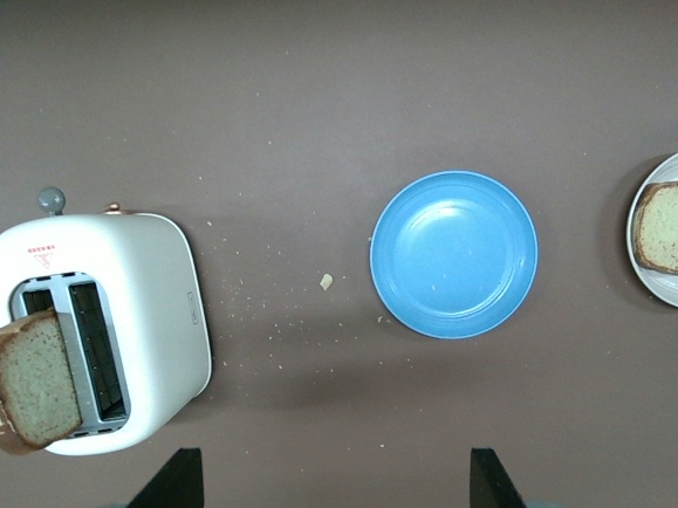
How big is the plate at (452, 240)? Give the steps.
True span ~ 19.8 cm
Opposite edges: (453, 171), (453, 337)
Span in the image = 337 - 171 = 166 px
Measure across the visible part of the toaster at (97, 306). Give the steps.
True span ~ 21.3 cm
Opposite edges: (75, 215), (132, 445)
Span in the image = sqrt((132 - 75)**2 + (445 - 215)**2) = 237 px
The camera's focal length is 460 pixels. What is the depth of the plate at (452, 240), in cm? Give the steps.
Distance from the camera = focal length * true span / span in the image = 460 * 19.8 / 166 = 54.9 cm
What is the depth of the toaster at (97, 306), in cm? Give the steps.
Distance from the camera = focal length * true span / span in the image = 460 * 21.3 / 237 = 41.3 cm
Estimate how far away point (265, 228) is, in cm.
55.0
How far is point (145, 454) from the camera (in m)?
0.587
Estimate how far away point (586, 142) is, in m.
0.543
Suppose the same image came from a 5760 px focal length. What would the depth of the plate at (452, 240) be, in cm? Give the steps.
Distance from the camera = focal length * true span / span in the image = 5760 * 19.8 / 166 = 687.0 cm
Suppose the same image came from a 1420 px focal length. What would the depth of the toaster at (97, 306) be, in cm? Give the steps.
Distance from the camera = focal length * true span / span in the image = 1420 * 21.3 / 237 = 127.6 cm
